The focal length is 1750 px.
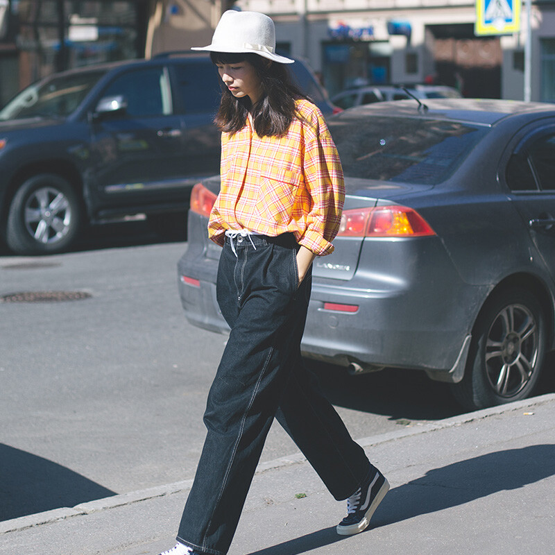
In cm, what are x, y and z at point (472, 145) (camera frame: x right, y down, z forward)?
(103, -70, 926)

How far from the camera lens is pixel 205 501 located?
18.1 feet

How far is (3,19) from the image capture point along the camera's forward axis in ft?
101

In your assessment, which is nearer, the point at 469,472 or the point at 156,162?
the point at 469,472

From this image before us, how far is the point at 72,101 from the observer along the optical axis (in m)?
19.2

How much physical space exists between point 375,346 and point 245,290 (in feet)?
9.47

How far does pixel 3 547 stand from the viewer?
6.11 metres

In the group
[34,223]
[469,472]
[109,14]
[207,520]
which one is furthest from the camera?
[109,14]

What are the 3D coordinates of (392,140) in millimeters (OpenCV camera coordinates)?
(640, -764, 9762)

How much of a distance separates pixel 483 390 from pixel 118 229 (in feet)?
45.2

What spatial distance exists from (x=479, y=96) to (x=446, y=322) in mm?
50297

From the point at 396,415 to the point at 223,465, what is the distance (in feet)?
13.4

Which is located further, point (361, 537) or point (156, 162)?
point (156, 162)

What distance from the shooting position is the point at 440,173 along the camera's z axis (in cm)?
907

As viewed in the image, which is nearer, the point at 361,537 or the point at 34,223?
the point at 361,537

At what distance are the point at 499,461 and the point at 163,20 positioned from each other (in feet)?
87.4

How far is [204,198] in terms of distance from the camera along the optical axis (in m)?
9.98

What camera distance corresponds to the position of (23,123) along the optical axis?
740 inches

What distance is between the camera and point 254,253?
5612mm

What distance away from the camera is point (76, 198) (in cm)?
1876

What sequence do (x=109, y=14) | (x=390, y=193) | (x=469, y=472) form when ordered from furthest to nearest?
(x=109, y=14) > (x=390, y=193) > (x=469, y=472)

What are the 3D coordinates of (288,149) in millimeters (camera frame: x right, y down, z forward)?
(37, -409, 5595)

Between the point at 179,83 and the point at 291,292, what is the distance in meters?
14.3
